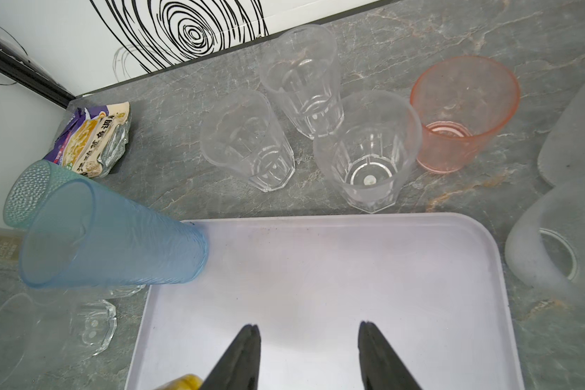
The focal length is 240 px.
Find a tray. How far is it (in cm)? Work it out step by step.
Position in the image: (300, 275)
Opposite edges: (144, 312), (509, 312)
Size in pixels = 509 - 144 = 365 px
Physical size ≈ 38.6 cm
Distance from the camera = focal length * physical size / size in pixels = 240 * 38.6 / 365 = 25.4 cm
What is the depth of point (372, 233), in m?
0.25
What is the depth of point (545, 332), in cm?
18.3
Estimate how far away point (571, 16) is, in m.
0.25
